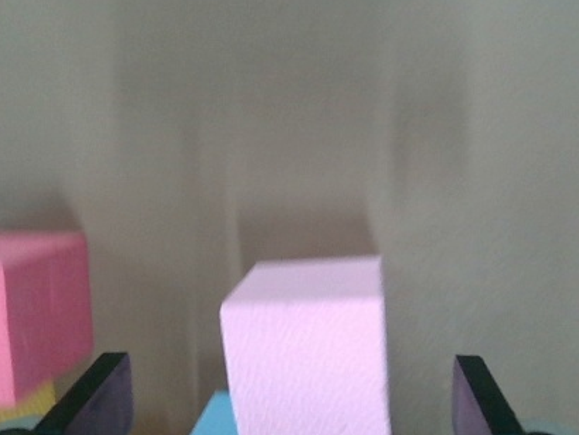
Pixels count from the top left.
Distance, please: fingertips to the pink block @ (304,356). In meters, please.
About 0.036 meters
